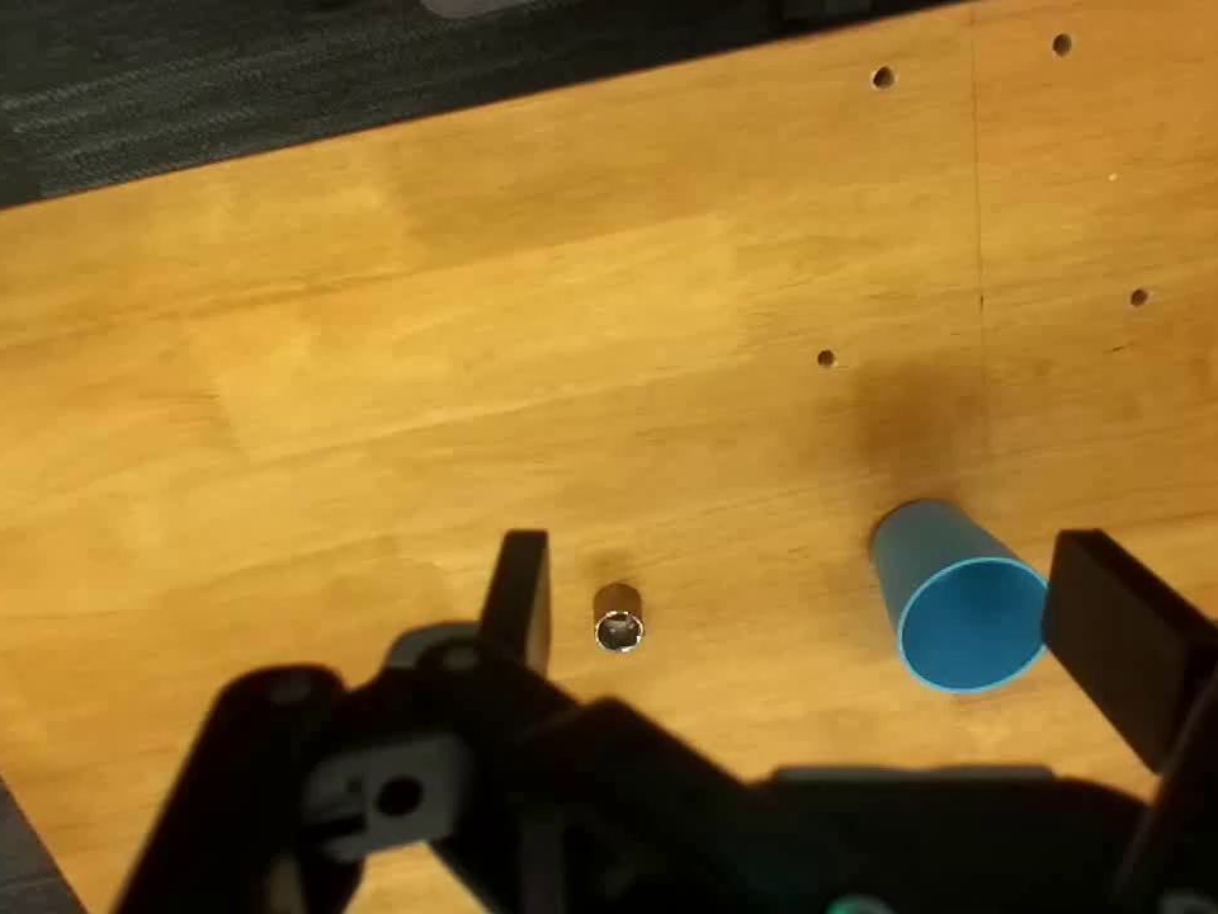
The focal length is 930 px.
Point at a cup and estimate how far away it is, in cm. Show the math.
Location: (966, 594)
Endpoints: (940, 500), (990, 688)
Size in the image = √((990 - 940)² + (688 - 500)²) = 195 px
Actual size ≈ 10.2 cm
Depth = focal length × actual size / size in the image = 930 × 10.2 / 195 = 48.6 cm
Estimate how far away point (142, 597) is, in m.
0.523
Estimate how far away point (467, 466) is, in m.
0.497
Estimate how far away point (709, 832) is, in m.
0.079
